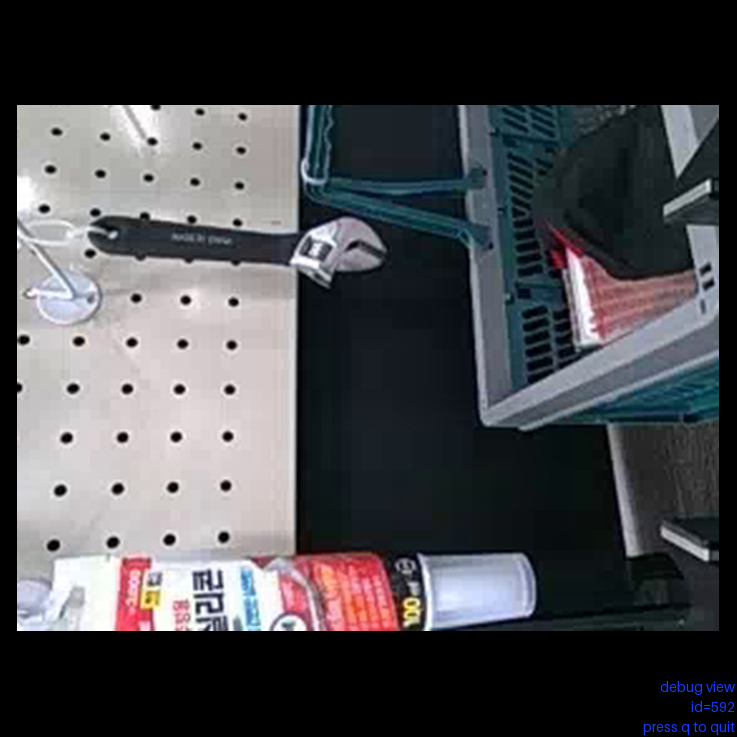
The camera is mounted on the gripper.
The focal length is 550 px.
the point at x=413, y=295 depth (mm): 467
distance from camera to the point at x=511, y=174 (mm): 385
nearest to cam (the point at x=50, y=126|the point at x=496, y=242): point at x=496, y=242
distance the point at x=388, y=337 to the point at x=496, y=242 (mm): 126
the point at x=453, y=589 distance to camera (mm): 253
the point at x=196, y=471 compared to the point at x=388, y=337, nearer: point at x=196, y=471
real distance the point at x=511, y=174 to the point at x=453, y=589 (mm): 285
